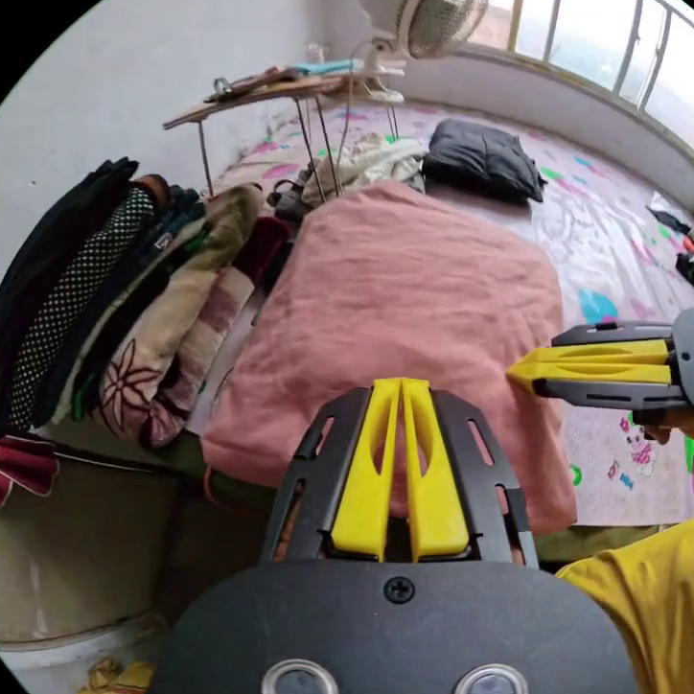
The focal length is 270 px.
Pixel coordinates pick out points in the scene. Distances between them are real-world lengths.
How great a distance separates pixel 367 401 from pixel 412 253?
0.564 feet

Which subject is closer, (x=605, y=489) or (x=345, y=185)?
(x=605, y=489)

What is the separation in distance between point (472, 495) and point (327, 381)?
12.4 cm

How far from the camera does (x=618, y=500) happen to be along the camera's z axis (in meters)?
0.23

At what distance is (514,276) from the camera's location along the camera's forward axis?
8.92 inches

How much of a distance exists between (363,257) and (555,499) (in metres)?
0.25

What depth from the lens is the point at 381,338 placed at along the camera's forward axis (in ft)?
0.61

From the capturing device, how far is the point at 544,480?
0.14 meters

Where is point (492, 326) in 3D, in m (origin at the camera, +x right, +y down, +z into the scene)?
(0.114, -0.019, 0.193)

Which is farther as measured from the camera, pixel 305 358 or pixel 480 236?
pixel 480 236

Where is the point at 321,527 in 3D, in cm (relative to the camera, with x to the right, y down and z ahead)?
(-0.8, 4.6, 5.9)

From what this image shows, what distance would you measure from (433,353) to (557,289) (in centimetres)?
18.1

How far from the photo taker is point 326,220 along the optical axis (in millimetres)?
270

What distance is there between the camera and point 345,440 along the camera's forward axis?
3.42 inches

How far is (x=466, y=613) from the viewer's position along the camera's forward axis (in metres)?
0.03

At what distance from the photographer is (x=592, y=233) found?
0.54 m

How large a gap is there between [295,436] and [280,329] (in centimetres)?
8.3

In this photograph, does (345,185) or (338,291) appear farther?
(345,185)

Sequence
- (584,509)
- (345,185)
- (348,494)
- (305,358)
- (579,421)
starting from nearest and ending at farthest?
1. (348,494)
2. (305,358)
3. (584,509)
4. (579,421)
5. (345,185)

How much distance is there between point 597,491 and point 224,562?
1.19 metres

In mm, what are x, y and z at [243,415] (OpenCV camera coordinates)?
(-73, 45, 177)

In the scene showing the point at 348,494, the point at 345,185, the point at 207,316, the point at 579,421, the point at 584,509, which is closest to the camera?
the point at 348,494

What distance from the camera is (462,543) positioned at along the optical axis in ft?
0.17
